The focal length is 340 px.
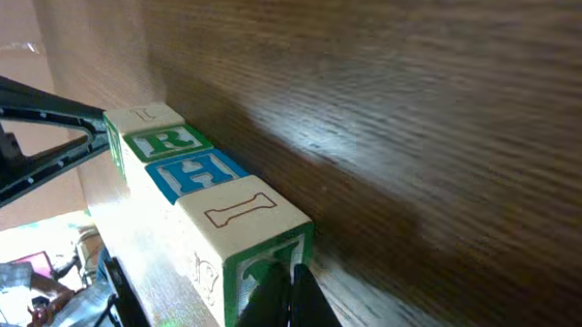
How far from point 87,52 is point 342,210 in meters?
0.338

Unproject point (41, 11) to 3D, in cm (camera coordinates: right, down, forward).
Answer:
(-42.7, -26.0, 55.9)

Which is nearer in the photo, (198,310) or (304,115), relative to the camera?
(304,115)

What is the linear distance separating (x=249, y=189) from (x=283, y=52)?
0.044m

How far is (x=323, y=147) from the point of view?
0.088 meters

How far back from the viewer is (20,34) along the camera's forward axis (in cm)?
68.3

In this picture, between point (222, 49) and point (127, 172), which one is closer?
point (222, 49)

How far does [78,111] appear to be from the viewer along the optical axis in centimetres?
16.1

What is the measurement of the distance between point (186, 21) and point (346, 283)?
114mm

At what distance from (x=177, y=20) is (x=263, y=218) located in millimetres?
97

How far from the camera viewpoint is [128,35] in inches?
7.92

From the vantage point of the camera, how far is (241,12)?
0.334ft

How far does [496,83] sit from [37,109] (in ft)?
0.588

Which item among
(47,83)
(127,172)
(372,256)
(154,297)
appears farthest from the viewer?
(47,83)

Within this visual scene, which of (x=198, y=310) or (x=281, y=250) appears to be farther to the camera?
(x=198, y=310)

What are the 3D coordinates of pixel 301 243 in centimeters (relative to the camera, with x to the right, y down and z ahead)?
(0.3, 2.3, 9.8)

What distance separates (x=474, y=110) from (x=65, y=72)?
0.584 m

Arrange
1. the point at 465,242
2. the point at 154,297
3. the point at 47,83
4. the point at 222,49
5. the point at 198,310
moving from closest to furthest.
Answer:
the point at 465,242, the point at 222,49, the point at 198,310, the point at 154,297, the point at 47,83

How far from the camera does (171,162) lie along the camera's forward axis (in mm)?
125

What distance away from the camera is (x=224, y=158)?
13.0 cm

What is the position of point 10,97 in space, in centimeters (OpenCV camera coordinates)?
(-12.7, -3.0, 14.8)

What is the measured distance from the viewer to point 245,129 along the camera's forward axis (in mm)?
118

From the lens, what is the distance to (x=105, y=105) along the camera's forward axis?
31.3 centimetres
